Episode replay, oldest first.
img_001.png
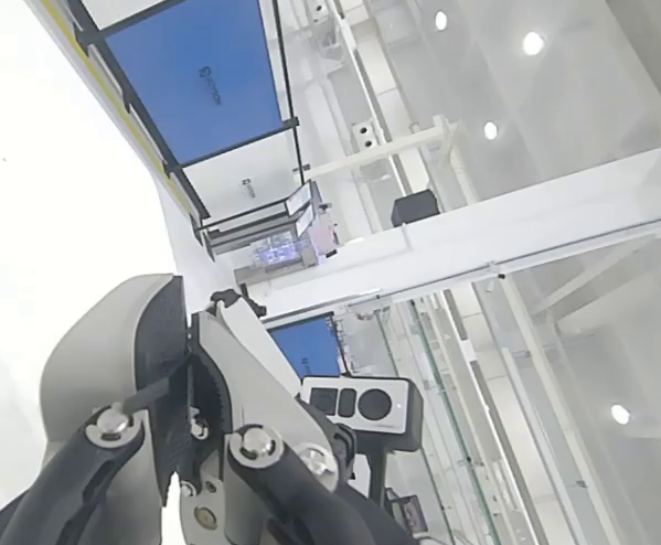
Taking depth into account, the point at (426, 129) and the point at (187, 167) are 2.64 m apart.
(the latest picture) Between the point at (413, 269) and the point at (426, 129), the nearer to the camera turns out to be the point at (413, 269).
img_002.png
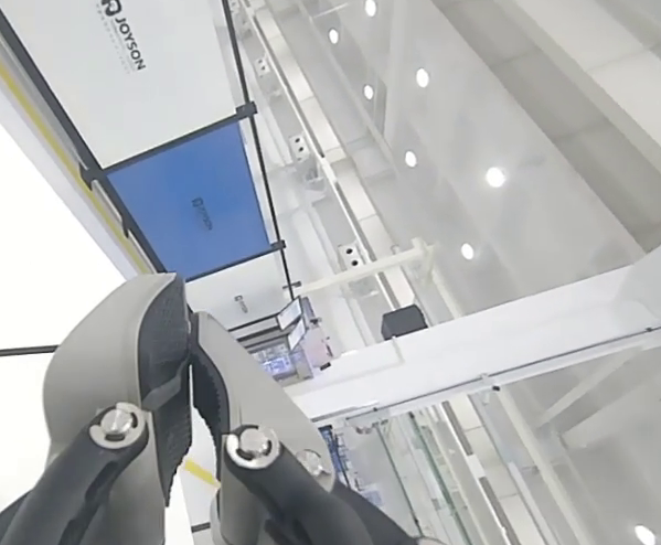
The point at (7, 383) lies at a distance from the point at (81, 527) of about 0.32 m.
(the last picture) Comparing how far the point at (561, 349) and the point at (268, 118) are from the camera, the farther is the point at (268, 118).
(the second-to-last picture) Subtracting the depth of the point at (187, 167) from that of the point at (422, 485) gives 2.11 m.
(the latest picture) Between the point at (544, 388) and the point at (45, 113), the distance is 4.78 m.
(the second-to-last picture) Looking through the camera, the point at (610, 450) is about 4.87 m away.
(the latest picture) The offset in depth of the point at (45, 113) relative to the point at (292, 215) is -3.27 m.
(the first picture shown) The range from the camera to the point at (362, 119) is 5.40 m.
